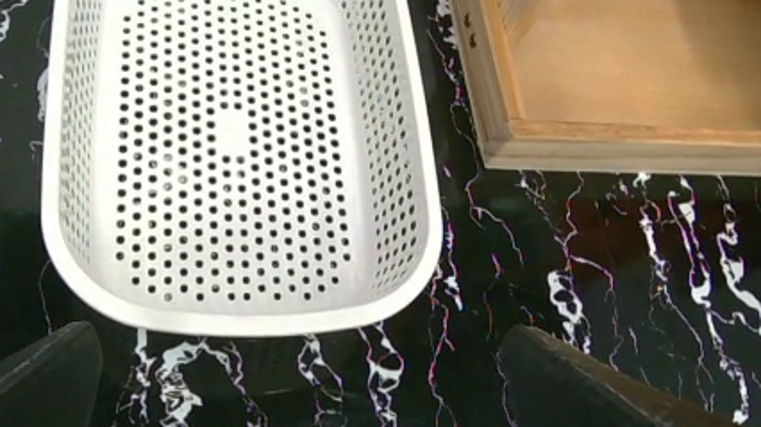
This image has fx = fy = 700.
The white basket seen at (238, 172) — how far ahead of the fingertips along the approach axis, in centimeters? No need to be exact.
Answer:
29 centimeters
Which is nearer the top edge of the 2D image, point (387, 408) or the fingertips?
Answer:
the fingertips
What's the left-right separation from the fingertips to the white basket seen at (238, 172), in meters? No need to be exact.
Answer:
0.06 meters left
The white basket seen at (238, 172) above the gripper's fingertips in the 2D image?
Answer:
yes
